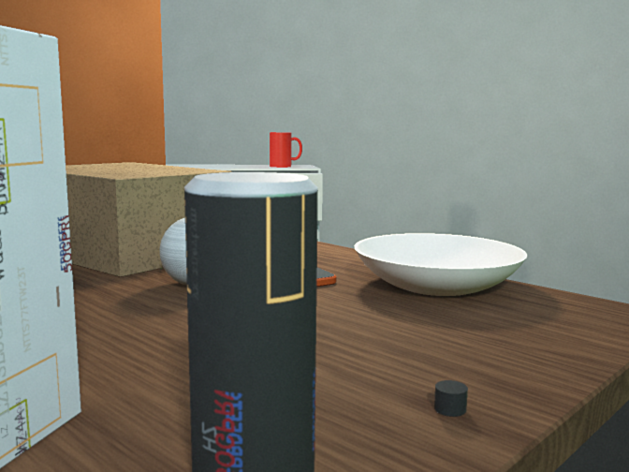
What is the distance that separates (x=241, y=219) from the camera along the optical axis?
8.82 inches

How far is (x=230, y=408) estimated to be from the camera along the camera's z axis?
23.8 centimetres

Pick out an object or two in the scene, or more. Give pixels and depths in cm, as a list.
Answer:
- can (252,320): 23.1 cm
- bowl (442,257): 65.5 cm
- cap (450,398): 32.8 cm

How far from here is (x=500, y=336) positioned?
45.5 centimetres

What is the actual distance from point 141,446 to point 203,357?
0.091 m

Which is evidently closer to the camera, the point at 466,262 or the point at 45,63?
the point at 45,63

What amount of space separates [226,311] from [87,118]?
0.830m

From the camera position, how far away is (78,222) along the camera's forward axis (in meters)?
0.654

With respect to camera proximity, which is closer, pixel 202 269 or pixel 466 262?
pixel 202 269

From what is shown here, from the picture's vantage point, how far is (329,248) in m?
0.769

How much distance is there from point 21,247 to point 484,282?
37.4 cm

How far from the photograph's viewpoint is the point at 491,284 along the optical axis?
541mm

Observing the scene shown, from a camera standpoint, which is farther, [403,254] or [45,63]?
[403,254]

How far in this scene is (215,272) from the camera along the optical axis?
0.230m

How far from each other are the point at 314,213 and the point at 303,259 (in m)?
0.019

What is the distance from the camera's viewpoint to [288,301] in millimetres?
235

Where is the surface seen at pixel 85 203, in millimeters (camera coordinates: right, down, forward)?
(-235, -33, 641)

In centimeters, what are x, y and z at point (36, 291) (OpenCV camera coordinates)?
(-13.2, 2.6, 29.7)
